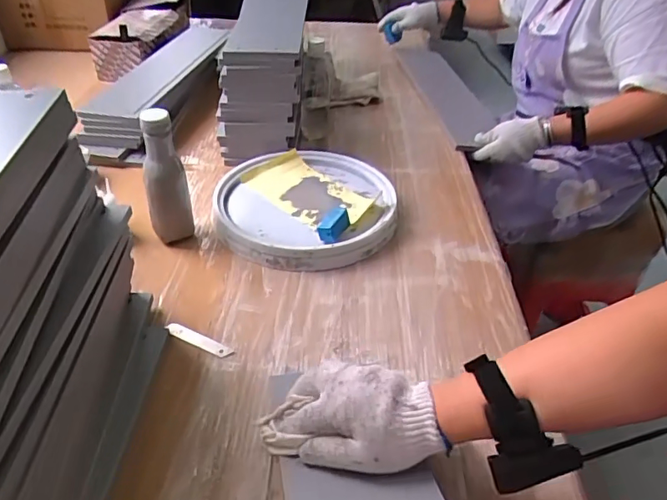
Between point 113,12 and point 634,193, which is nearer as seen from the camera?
point 634,193

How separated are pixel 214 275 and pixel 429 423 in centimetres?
41.3

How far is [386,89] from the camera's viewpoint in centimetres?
136.4

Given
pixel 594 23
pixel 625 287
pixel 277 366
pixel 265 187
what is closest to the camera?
pixel 277 366

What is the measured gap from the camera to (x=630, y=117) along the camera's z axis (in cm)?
100.2

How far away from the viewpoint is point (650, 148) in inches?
45.10

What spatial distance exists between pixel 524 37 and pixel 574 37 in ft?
0.512

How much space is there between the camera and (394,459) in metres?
0.430

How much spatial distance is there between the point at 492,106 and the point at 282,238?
1.125 meters

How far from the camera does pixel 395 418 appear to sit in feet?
1.411

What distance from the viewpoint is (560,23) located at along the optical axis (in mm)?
1130

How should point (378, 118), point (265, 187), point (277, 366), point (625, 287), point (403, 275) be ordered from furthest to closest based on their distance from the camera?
1. point (625, 287)
2. point (378, 118)
3. point (265, 187)
4. point (403, 275)
5. point (277, 366)

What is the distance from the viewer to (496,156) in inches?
43.07

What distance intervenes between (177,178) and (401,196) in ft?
1.297

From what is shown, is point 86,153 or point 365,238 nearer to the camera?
point 365,238

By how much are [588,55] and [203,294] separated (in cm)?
90.7

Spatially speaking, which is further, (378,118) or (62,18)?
(62,18)

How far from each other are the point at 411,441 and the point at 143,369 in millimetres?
339

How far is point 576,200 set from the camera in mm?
1161

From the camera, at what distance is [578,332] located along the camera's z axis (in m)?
0.409

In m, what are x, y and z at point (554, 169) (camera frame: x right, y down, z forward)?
(0.476, -0.174, 1.159)

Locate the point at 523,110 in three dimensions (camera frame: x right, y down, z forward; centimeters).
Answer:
(45.4, -33.3, 128.5)

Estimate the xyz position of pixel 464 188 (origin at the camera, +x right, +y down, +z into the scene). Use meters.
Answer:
(0.237, -0.112, 0.960)
